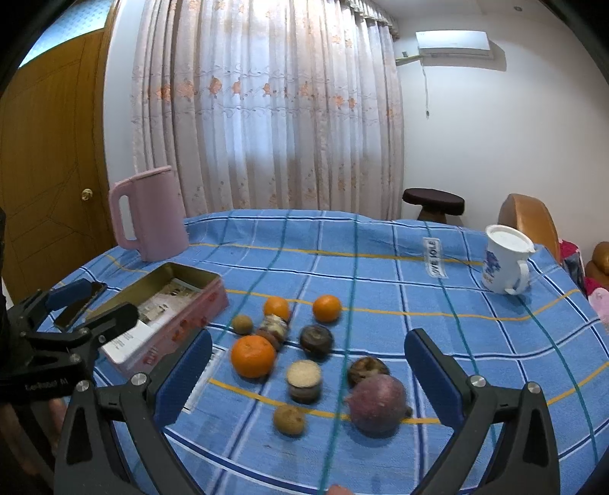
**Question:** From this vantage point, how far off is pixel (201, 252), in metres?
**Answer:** 0.504 metres

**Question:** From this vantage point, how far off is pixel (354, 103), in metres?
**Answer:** 1.575 metres

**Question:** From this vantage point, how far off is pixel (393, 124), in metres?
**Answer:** 1.973 metres

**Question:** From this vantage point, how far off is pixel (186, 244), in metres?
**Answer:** 0.540 metres

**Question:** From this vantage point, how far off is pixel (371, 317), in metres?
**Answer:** 0.294 metres

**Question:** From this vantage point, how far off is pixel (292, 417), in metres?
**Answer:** 0.159 metres

